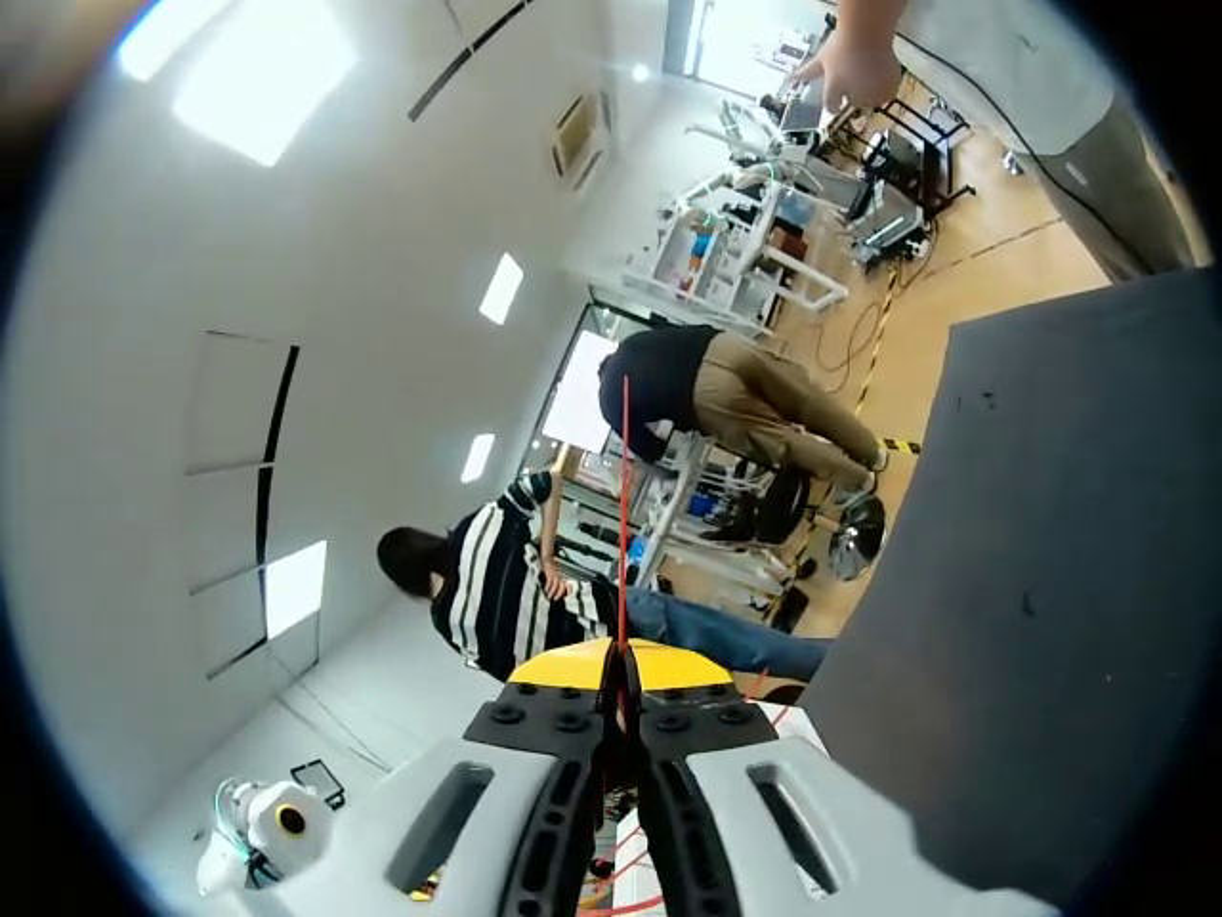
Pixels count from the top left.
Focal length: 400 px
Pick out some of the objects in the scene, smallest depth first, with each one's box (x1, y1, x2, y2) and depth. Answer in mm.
1. ceiling light panel: [265, 541, 327, 640]; 1821 mm
2. white metal frame: [638, 434, 787, 598]; 2020 mm
3. ceiling air conditioner: [550, 94, 609, 193]; 2876 mm
4. ceiling light panel: [479, 254, 523, 325]; 3271 mm
5. white metal frame: [622, 180, 850, 336]; 4191 mm
6. ceiling light panel: [460, 434, 495, 483]; 4375 mm

